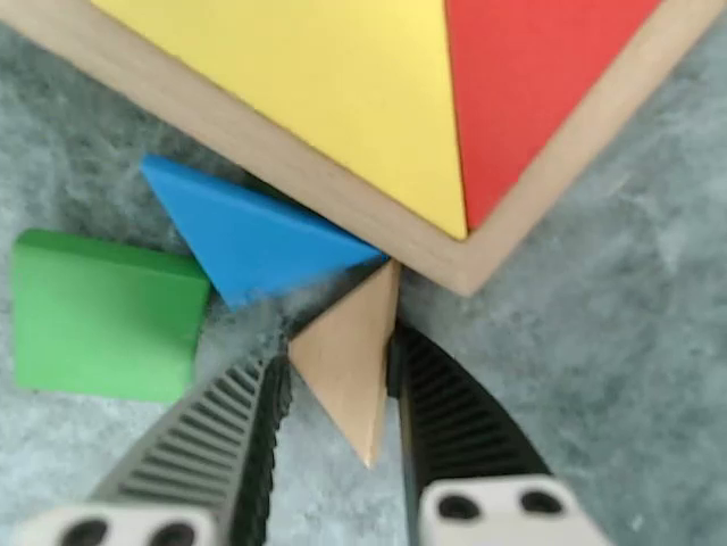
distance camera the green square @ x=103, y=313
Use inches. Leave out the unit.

3.8

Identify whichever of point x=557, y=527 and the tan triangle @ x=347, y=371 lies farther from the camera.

tan triangle @ x=347, y=371

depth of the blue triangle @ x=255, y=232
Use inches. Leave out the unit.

3.7

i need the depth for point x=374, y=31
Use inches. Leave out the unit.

3.0

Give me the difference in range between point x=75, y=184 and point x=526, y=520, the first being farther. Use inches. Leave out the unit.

1.3

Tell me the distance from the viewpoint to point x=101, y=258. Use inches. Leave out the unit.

3.6

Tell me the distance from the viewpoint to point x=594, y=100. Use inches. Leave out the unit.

3.3

